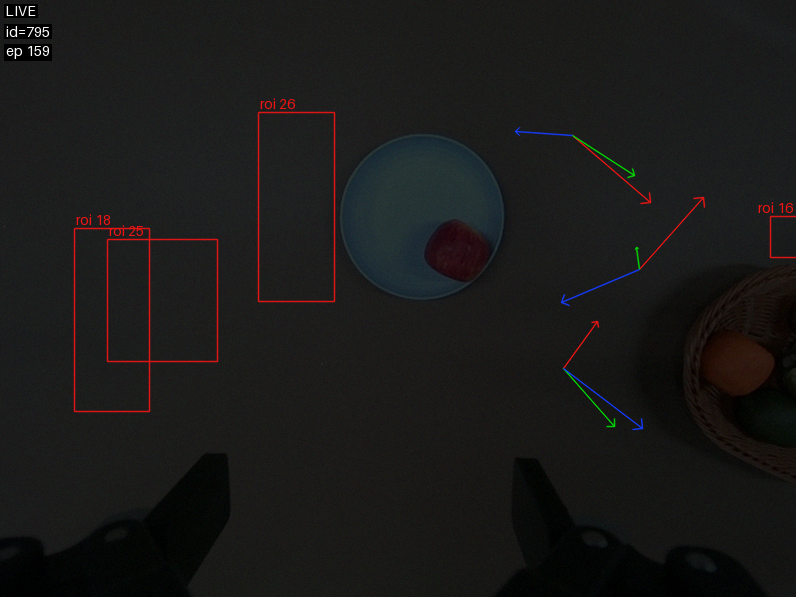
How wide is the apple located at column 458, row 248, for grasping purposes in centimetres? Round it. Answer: 8
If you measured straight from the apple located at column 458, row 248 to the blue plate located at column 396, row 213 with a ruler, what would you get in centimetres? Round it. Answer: 10
